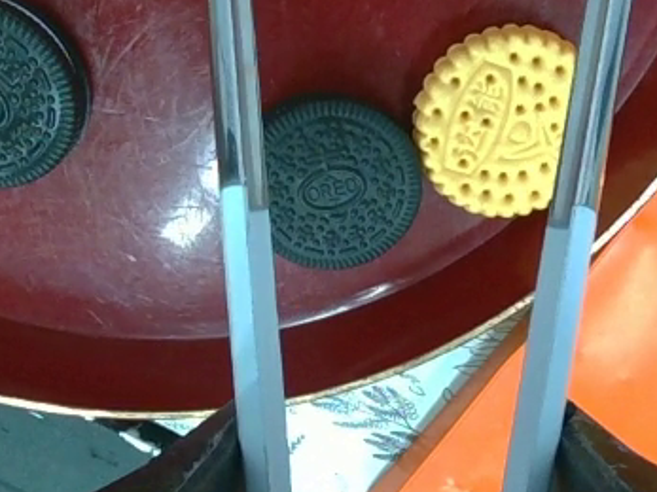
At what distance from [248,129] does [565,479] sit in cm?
6.3

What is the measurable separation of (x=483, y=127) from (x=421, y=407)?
9.8 cm

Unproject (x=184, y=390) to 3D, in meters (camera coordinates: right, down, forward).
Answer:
(-0.039, 0.040, 0.228)

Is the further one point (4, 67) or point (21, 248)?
point (21, 248)

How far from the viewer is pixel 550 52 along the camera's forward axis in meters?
0.196

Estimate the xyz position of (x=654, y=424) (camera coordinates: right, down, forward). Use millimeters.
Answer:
(108, 59, 258)

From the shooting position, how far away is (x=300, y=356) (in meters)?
0.231

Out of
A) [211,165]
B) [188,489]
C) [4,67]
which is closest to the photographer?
[188,489]

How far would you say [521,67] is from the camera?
0.196m

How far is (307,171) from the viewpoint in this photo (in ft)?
0.679

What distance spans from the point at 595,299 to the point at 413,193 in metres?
0.072

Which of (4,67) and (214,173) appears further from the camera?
(214,173)

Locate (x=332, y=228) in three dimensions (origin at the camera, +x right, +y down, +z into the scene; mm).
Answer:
(1, -4, 213)

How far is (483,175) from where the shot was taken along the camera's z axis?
0.687ft

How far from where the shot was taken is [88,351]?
235 mm

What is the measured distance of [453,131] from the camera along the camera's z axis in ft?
0.665

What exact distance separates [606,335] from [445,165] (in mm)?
81

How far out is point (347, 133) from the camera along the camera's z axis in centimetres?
20.3

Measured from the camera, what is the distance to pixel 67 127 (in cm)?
20.2

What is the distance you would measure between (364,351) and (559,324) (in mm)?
126

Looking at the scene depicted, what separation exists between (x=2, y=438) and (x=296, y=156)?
0.445 ft

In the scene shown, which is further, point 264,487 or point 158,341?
point 158,341

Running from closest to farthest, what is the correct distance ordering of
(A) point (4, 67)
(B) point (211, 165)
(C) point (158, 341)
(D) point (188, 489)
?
(D) point (188, 489) < (A) point (4, 67) < (B) point (211, 165) < (C) point (158, 341)
